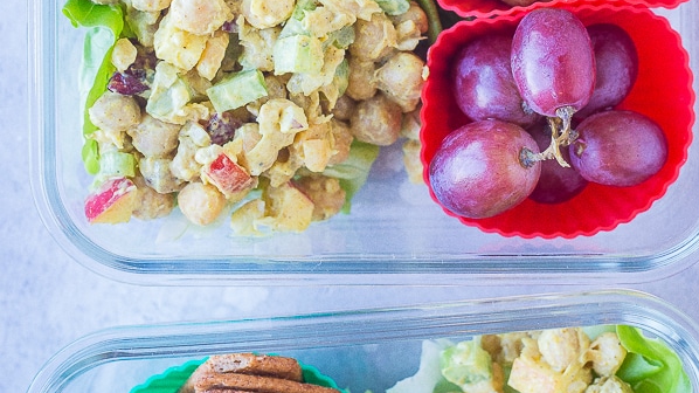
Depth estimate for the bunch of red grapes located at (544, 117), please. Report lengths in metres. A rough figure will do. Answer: 0.44 m
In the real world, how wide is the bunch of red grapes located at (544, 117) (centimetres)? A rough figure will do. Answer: 6 cm
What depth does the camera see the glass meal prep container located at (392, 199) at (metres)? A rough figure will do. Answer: 0.47 m
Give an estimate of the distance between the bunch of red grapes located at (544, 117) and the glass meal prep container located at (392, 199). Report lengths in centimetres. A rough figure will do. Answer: 6 cm
